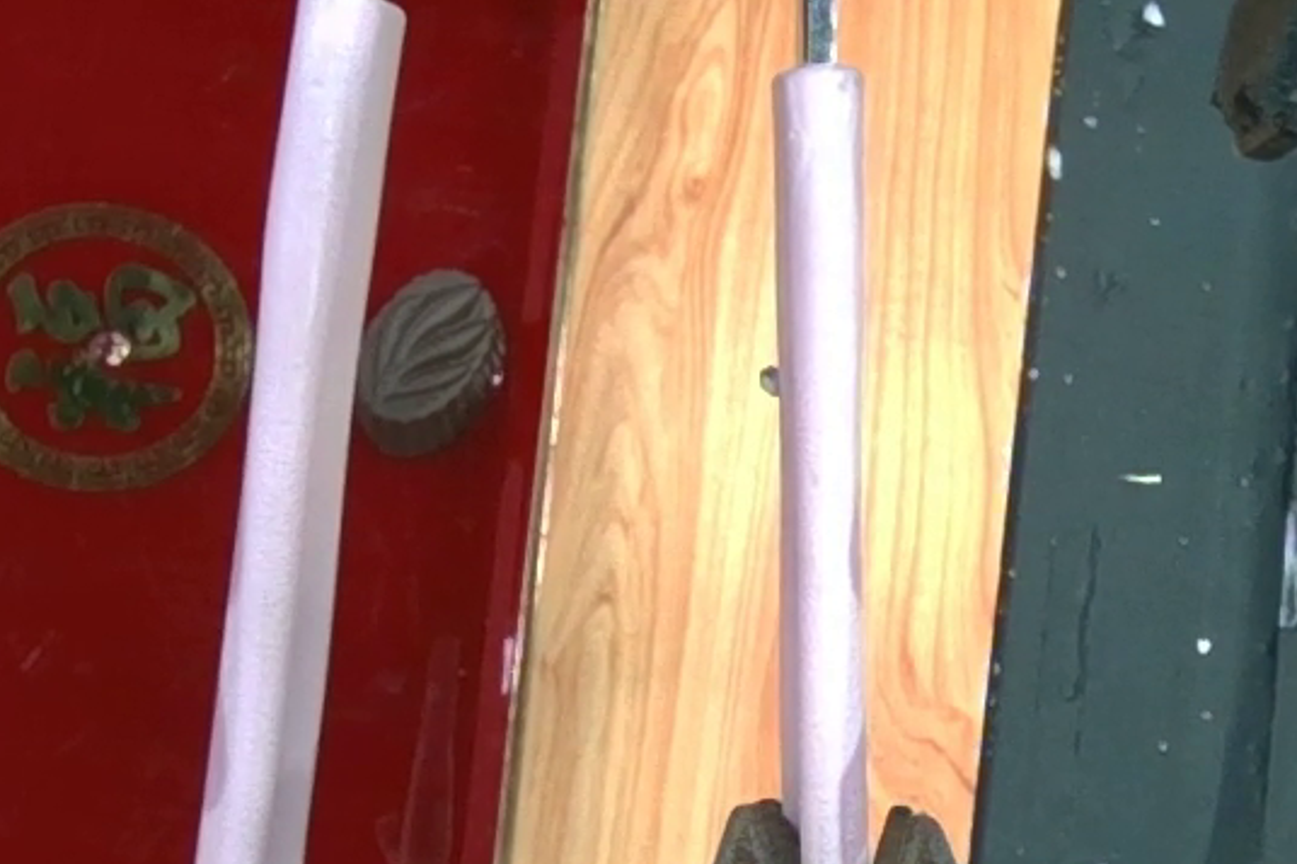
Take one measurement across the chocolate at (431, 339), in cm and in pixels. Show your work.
Real size ≈ 3.3 cm
Opposite edges: (431, 272), (431, 451)
Size in pixels = 451 - 272 = 179 px
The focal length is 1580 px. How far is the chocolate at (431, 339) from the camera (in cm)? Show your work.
Distance from the camera = focal length * real size / size in pixels = 1580 * 3.3 / 179 = 29.1 cm
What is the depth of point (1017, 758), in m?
0.327
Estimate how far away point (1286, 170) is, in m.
0.354
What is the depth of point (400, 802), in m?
0.298
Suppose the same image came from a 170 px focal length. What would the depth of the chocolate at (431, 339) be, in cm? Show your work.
Distance from the camera = focal length * real size / size in pixels = 170 * 3.3 / 179 = 3.1 cm
